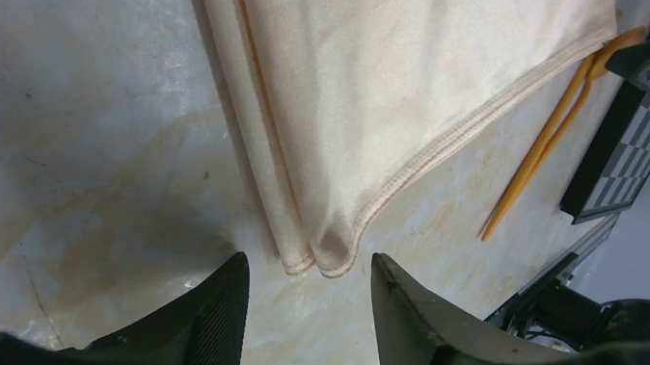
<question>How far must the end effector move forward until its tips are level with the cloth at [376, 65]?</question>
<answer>Approx. 56 mm</answer>
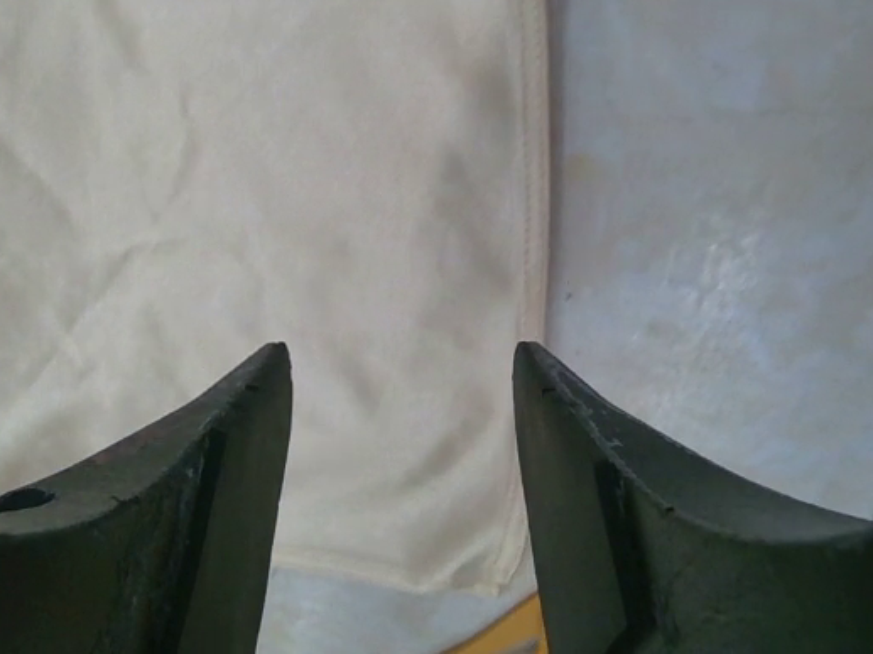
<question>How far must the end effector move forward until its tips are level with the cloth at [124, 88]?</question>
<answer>Approx. 106 mm</answer>
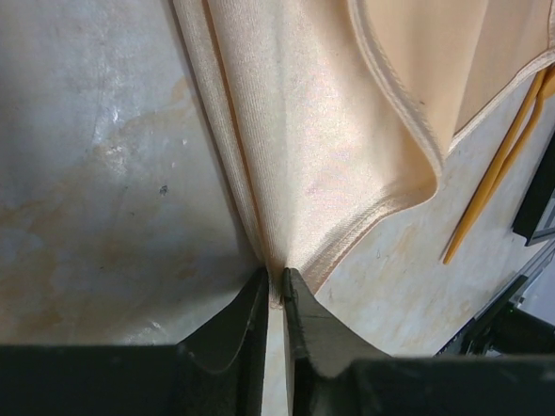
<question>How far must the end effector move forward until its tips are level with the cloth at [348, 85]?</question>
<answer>Approx. 47 mm</answer>
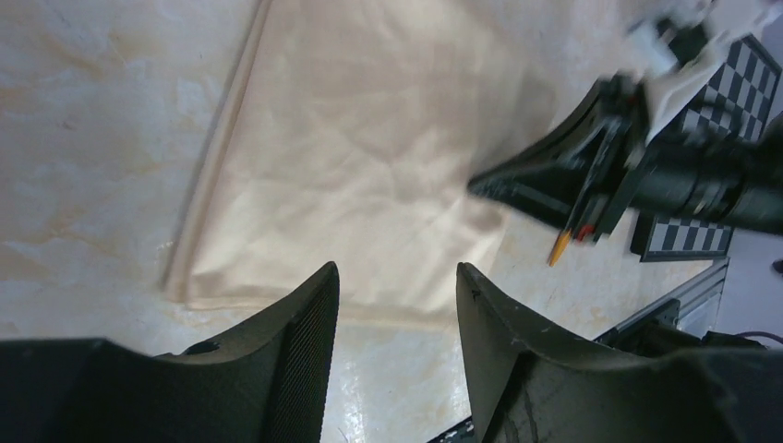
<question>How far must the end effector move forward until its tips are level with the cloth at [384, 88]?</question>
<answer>Approx. 158 mm</answer>
